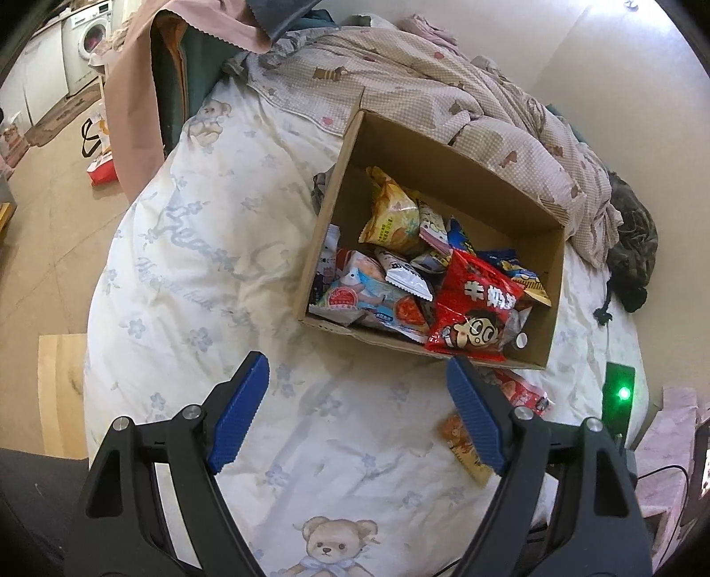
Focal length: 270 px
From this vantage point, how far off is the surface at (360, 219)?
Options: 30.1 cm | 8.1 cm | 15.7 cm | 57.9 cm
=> 30.1 cm
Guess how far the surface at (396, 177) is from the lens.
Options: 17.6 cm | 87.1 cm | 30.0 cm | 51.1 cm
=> 30.0 cm
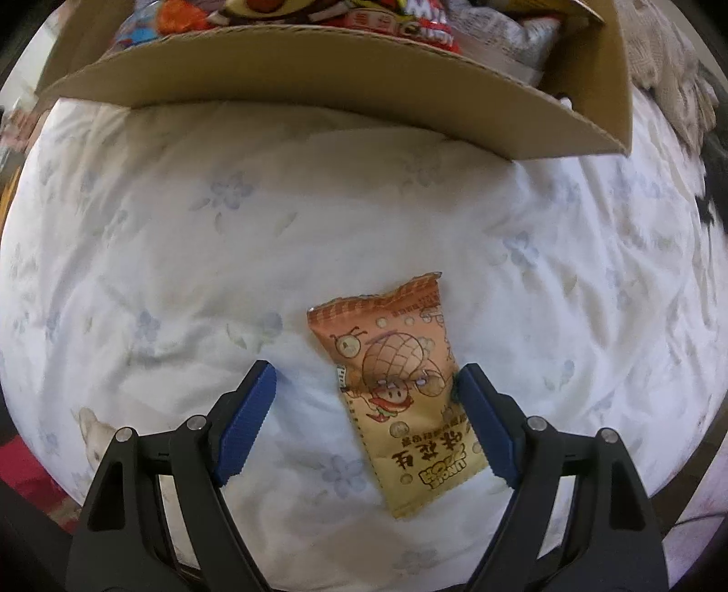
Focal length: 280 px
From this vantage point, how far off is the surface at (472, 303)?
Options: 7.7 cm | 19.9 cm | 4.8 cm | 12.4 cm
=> 12.4 cm
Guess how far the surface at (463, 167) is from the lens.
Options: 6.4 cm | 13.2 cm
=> 13.2 cm
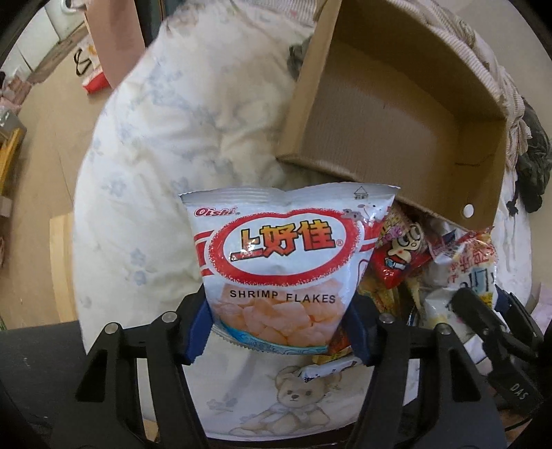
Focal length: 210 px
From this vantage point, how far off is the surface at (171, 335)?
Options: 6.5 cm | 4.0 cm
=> 6.5 cm
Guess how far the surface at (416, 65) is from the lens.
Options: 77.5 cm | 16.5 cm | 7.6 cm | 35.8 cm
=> 16.5 cm
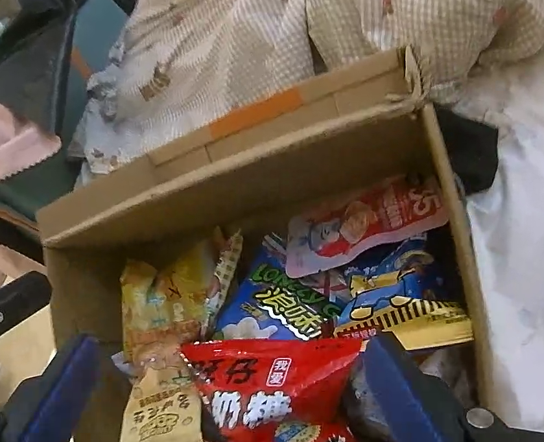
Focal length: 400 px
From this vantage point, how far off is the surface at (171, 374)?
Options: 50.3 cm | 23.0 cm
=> 23.0 cm
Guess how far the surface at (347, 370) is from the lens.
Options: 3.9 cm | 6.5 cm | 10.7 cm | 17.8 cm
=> 17.8 cm
